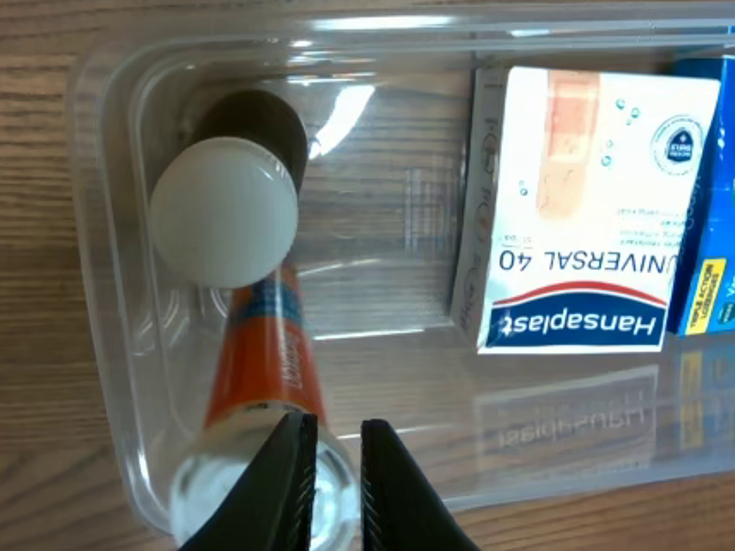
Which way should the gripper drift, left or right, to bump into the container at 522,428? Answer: right
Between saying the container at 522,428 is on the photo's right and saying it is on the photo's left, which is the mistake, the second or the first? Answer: the second
